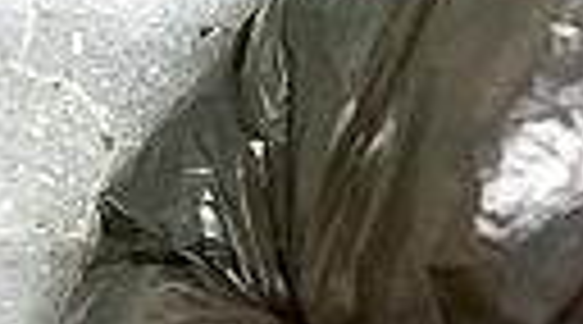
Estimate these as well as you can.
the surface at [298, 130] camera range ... 13.1 centimeters
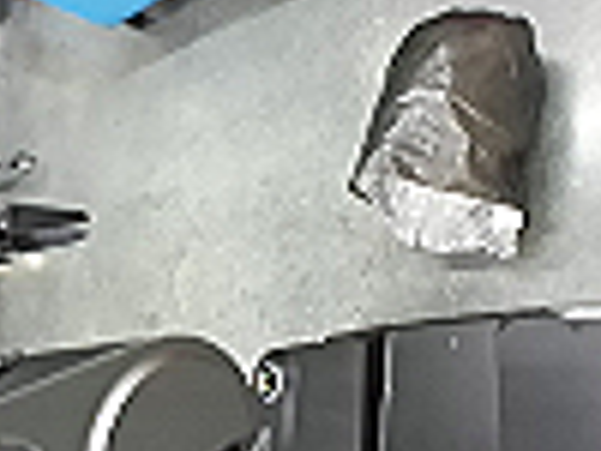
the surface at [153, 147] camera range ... 173.7 centimeters
